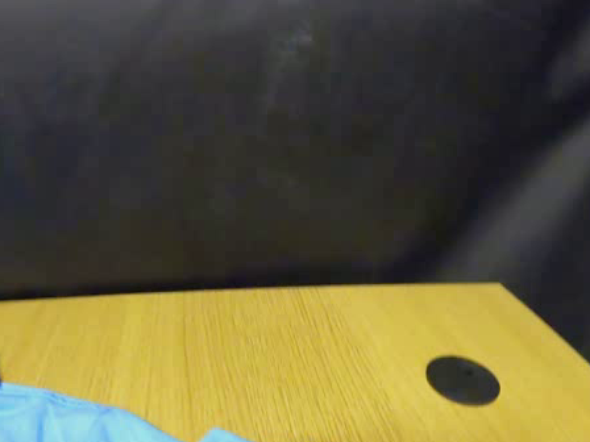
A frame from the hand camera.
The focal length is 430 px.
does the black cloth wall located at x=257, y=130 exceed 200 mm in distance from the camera yes
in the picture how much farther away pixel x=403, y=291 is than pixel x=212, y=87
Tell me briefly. How much farther pixel x=403, y=291 is than pixel x=212, y=87 from the camera: 78 mm.
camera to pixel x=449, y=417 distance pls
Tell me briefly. The camera sees pixel x=449, y=417 at a depth of 206 mm.
